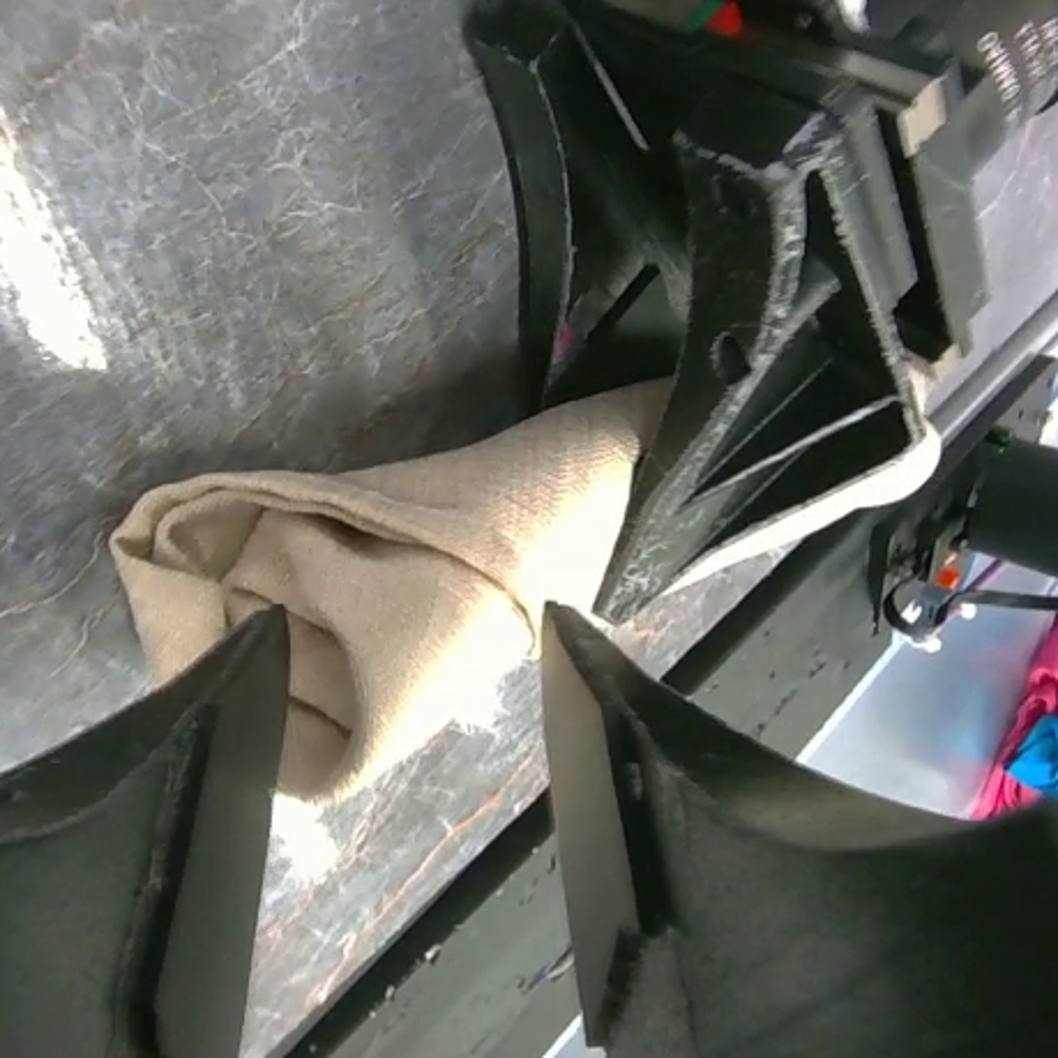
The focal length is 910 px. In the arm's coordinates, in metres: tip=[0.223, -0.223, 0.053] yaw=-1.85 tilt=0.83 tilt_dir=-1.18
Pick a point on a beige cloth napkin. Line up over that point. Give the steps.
Beige cloth napkin: pixel (413, 570)
Where the gripper would land: (333, 582)
Gap right in the image: about 0.011 m
Gap up in the image: about 0.002 m
Image right, in the arm's axes = (cos(yaw), sin(yaw)) = (cos(-1.85), sin(-1.85)) = (-0.276, -0.961)
Image up, in the arm's axes = (-sin(yaw), cos(yaw)) = (0.961, -0.276)
Move = gap right * image right + gap up * image up = 0.011 * (-0.276, -0.961) + 0.002 * (0.961, -0.276) = (-0.001, -0.011) m
Target = tip + move = (0.223, -0.223) + (-0.001, -0.011) = (0.222, -0.234) m
Length of the move = sqrt((-0.001)^2 + (-0.011)^2) = 0.011 m
Already lined up (within 0.02 m)? 0.011 < 0.02, so yes
